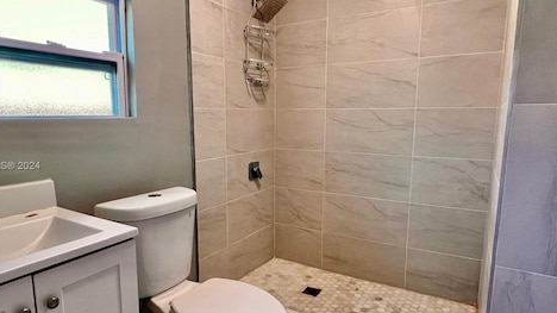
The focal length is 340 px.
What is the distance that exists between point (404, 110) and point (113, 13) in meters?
1.64

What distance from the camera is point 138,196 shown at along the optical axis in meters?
1.43

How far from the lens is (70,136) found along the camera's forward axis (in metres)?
1.32

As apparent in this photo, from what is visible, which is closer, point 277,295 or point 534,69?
point 534,69

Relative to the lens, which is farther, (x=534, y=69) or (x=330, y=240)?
(x=330, y=240)

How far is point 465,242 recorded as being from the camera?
6.60 ft

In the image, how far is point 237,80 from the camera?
2.13 metres

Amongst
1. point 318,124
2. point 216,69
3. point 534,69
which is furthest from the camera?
point 318,124

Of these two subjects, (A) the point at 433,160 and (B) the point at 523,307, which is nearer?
(B) the point at 523,307

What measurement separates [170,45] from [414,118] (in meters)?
1.43

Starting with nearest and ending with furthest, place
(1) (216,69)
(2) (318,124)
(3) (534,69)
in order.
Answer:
(3) (534,69), (1) (216,69), (2) (318,124)

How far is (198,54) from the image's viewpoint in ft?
6.00

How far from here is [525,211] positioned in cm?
103

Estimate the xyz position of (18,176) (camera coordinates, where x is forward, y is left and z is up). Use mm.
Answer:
(1169, 908, -71)

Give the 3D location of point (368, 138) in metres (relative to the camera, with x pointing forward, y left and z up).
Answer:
(2.23, -0.57, 0.11)

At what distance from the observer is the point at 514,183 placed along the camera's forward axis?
1.04 metres

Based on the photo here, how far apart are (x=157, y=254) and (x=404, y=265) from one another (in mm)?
1570

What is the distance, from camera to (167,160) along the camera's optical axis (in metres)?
1.71

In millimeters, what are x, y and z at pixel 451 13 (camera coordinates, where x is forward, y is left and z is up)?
(1917, -937, 774)

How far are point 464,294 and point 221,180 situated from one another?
5.25ft

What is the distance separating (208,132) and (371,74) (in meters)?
1.07

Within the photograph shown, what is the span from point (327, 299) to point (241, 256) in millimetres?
619

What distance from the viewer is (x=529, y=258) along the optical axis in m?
1.04
